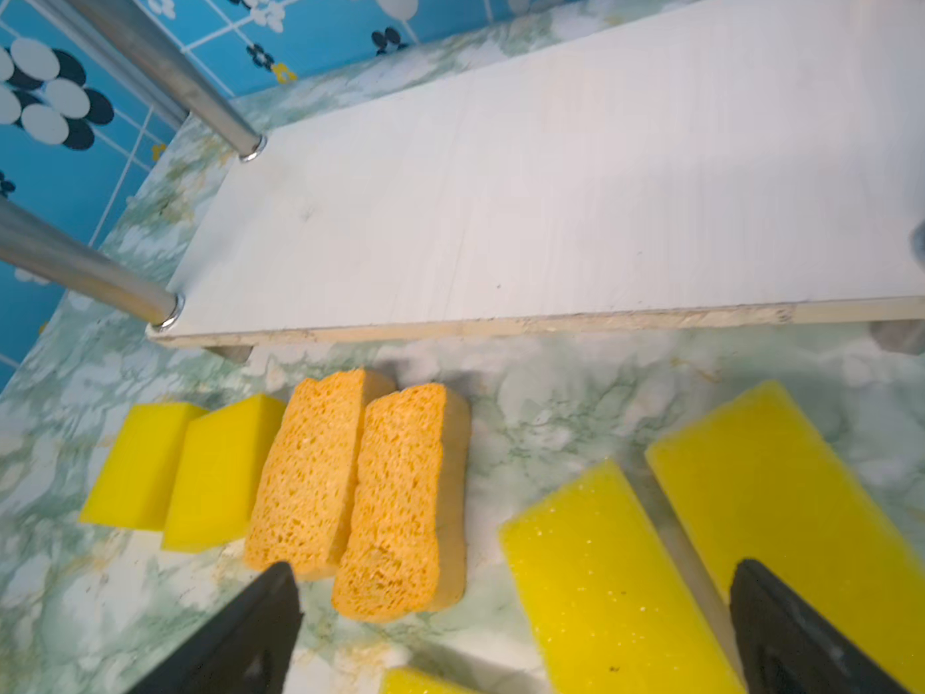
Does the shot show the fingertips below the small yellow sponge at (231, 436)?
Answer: Yes.
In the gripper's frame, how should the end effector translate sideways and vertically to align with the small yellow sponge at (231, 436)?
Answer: Move the gripper 19.5cm left and 11.7cm down.
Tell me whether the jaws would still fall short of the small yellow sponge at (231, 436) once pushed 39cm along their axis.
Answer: no
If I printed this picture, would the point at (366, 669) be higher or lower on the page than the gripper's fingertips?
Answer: The point at (366, 669) is lower in the picture.
